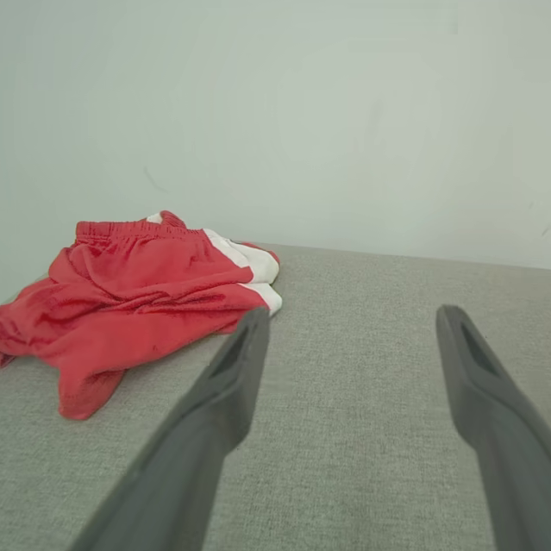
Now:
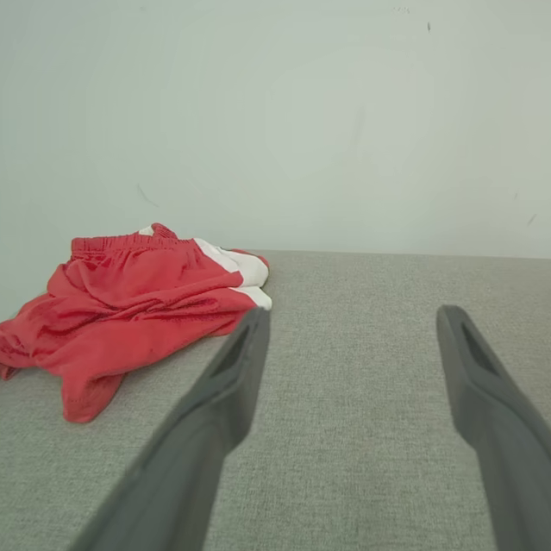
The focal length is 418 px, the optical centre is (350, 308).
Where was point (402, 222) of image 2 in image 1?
[416, 223]
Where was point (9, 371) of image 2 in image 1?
[4, 358]
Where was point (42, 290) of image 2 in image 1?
[43, 274]
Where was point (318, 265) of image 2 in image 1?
[330, 264]
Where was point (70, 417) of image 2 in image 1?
[66, 413]
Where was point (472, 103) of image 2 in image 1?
[496, 106]
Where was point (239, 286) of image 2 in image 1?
[248, 282]
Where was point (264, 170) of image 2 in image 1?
[278, 161]
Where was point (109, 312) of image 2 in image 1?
[113, 302]
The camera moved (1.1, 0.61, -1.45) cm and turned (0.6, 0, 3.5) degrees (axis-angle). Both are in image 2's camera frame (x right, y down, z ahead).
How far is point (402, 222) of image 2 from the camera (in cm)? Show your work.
In image 1: (416, 223)
Lens distortion: small
With the camera's turn undone = (416, 223) rotated by (-0.6, 0, -3.5) degrees = (411, 224)
Shift in x = 411 - 402 = 9 px, too small to triangulate
Depth ≈ 62.9 cm
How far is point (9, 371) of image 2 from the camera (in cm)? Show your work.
In image 1: (4, 358)
Lens distortion: too large to triangulate
Depth ≈ 28.8 cm
